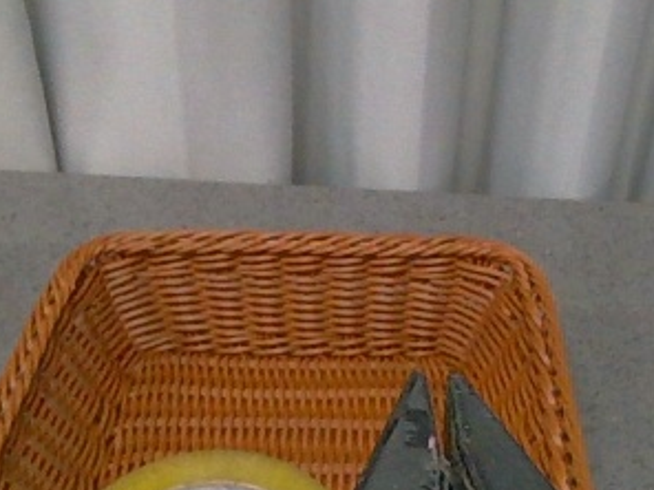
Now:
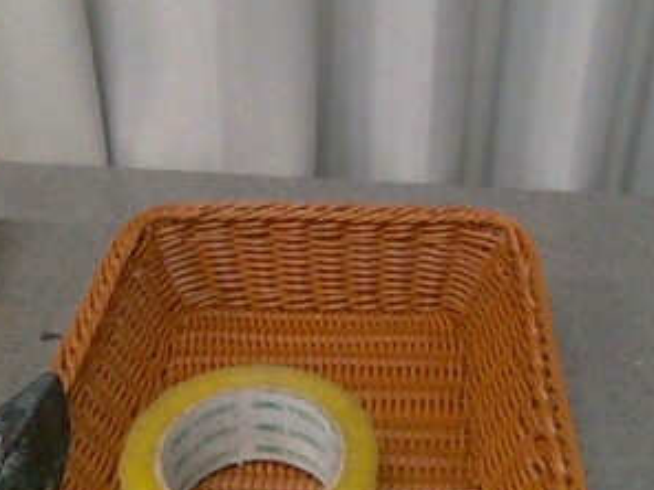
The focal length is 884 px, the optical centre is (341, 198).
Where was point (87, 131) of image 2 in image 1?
[31, 134]
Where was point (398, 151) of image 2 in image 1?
[386, 155]
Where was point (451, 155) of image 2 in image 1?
[445, 159]
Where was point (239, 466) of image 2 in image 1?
out of view
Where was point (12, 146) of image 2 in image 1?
out of view
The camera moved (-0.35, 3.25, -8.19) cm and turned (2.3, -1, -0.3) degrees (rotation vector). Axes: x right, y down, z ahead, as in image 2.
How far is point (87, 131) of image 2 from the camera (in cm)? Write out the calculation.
In image 1: (31, 134)
Lens distortion: small
Corrected for the turn = (31, 134) rotated by (-2.3, 1, 0.3) degrees = (49, 168)
Parallax in x = 49 - 87 = -38 px
Pixels from centre = 49 - 341 = -292 px
Depth = (focal length * move right - pixels from centre * move ahead) / parallax = (884 * (-0.35) - (-292) * (-8.19)) / (-38) = (-309.4 - 2391.48) / (-38) = -2700.88 / (-38) = 71.1 cm
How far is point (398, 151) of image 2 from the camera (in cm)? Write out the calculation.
In image 1: (386, 155)
Lens distortion: small
Corrected for the turn = (386, 155) rotated by (-2.3, 1, 0.3) degrees = (402, 191)
Parallax in y = 191 - 151 = 40 px
Pixels from centre = 191 - 198 = -7 px
Depth = (focal length * move down - pixels from centre * move ahead) / parallax = (884 * 3.25 - (-7) * (-8.19)) / 40 = (2873 - 57.33) / 40 = 2815.67 / 40 = 70.4 cm
